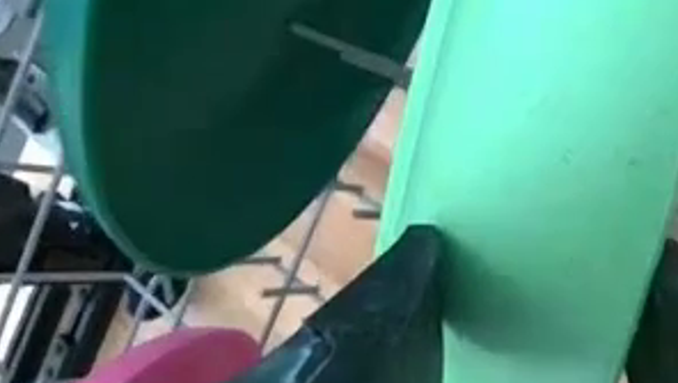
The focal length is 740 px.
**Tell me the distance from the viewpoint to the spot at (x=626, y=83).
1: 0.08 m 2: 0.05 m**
1

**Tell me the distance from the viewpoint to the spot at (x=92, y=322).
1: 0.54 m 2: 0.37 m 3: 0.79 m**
1

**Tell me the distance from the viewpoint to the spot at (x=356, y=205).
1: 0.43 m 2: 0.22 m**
1

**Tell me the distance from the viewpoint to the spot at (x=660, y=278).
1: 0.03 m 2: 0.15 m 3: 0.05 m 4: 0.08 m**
4

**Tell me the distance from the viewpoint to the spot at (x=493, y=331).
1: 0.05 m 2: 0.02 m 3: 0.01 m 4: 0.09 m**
4

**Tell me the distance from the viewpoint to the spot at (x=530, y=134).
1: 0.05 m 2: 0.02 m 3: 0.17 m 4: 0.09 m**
4

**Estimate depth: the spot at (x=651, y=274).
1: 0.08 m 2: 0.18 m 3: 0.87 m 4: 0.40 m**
1

